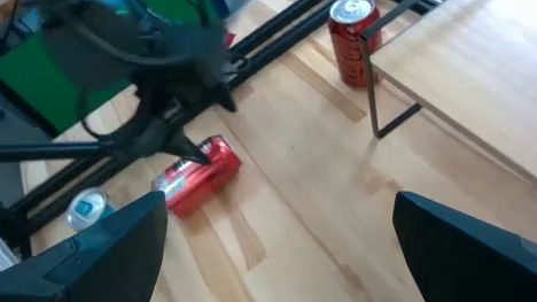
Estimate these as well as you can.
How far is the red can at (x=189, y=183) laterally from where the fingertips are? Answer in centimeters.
left by 9.8 cm
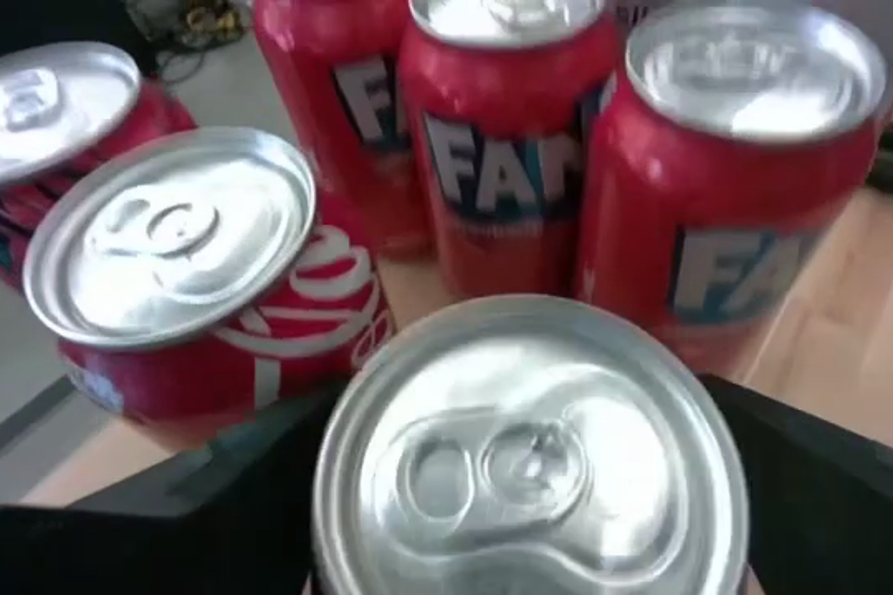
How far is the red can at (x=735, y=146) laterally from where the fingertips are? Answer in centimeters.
right by 4.3 cm
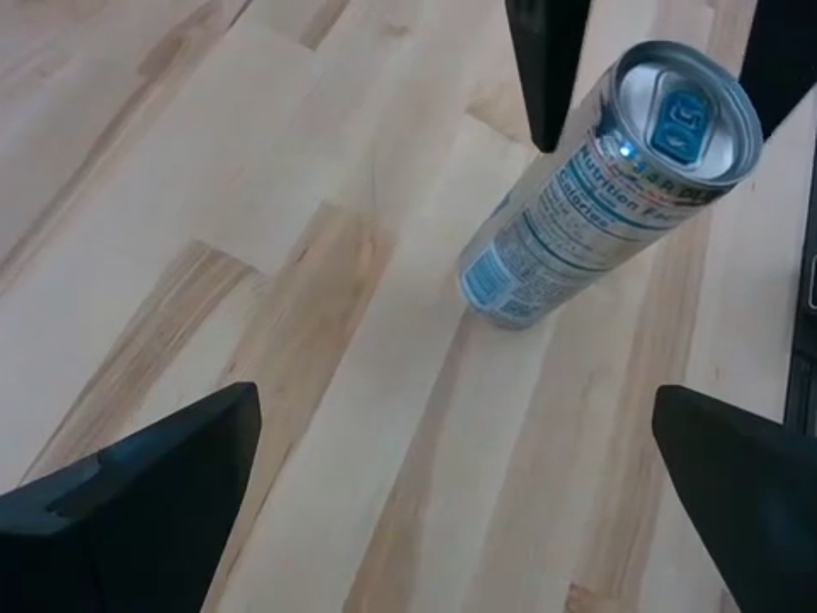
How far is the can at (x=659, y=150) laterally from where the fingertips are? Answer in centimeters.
right by 6.1 cm
